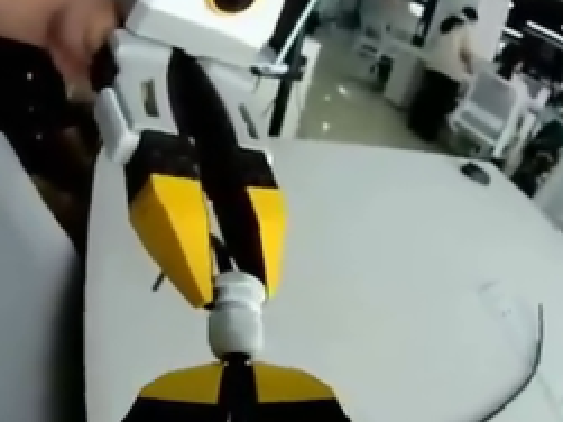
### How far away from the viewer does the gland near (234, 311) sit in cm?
11.9

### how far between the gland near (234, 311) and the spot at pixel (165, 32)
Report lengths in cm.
13.4

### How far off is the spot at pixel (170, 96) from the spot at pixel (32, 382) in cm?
27.3

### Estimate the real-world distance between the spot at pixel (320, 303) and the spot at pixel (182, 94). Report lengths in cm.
31.8

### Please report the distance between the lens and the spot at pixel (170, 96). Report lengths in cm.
16.2

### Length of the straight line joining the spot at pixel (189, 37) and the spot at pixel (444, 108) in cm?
359.2

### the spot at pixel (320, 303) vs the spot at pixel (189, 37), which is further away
spot at pixel (320, 303)

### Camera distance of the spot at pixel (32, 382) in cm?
23.0

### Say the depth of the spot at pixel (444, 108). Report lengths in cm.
319.5

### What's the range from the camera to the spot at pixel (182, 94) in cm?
17.5

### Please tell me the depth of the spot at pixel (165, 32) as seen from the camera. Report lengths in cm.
15.3

